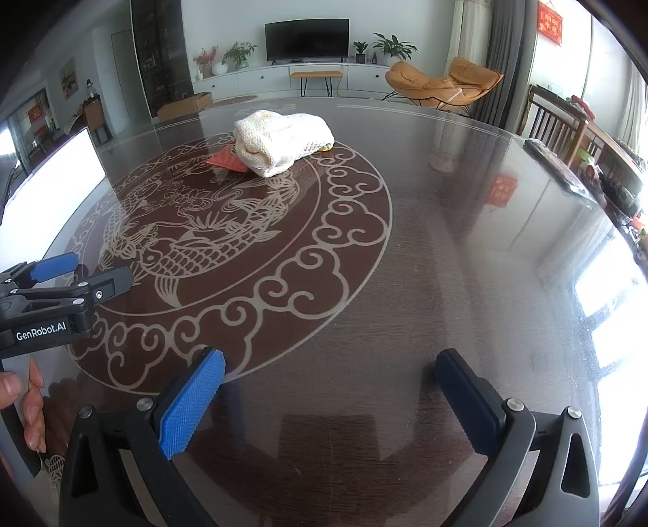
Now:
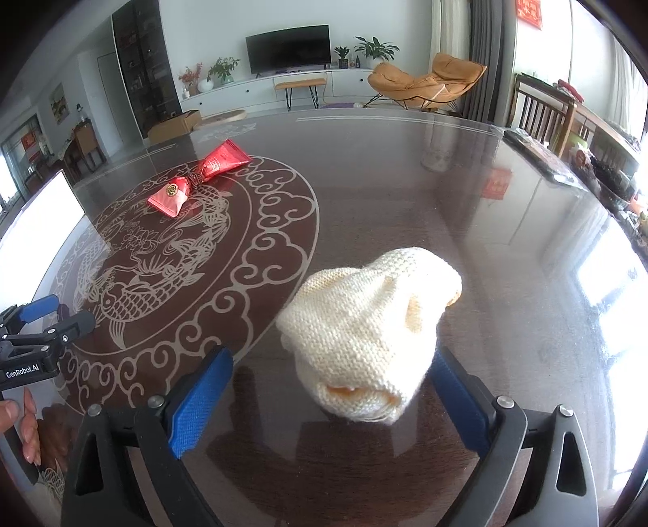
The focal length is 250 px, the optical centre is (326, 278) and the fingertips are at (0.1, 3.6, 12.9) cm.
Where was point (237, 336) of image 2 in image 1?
[332, 291]
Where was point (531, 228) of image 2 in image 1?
[532, 237]
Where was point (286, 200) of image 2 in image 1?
[353, 174]
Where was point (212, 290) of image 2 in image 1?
[293, 246]
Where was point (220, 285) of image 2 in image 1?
[303, 243]
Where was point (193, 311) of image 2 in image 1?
[274, 266]
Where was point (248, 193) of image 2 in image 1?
[311, 164]
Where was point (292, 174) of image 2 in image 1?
[351, 152]
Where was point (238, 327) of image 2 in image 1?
[332, 283]
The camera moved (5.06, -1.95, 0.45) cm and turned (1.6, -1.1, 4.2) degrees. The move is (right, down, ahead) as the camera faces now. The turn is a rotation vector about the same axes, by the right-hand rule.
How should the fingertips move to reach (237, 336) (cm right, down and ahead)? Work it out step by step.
Match in image 1: (332, 291)
Lens distortion: small
Without the rotation = (332, 291) rotated by (-1.6, 1.1, -4.2) degrees = (338, 297)
Parallax in x = 338 - 237 = 101 px
Pixels from centre = 338 - 326 = 12 px
Depth = (focal length · move right - pixels from centre · move ahead) / parallax = (250 · 5.06 - 12 · 0.45) / 101 = (1265 - 5.4) / 101 = 1259.6 / 101 = 12.5 cm
Right of the camera ≈ -4.7 cm
Down from the camera ≈ 3.1 cm
Offset = (right, down, depth) - fingertips = (-4.7, 3.1, 12.5) - (0.1, 3.6, 12.9) = (-4.8, -0.5, -0.4) cm
Would closing now pinch that exact spot? maybe
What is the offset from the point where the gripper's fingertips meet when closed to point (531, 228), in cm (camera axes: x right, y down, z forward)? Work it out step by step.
Match in image 1: (532, 237)
Lens distortion: too large to triangulate
Estimated depth ≈ 16.4 cm
Right of the camera ≈ 18.3 cm
Down from the camera ≈ -4.4 cm
Offset = (right, down, depth) - fingertips = (18.3, -4.4, 16.4) - (0.1, 3.6, 12.9) = (18.2, -8.0, 3.5) cm
Would closing now pinch that exact spot? no
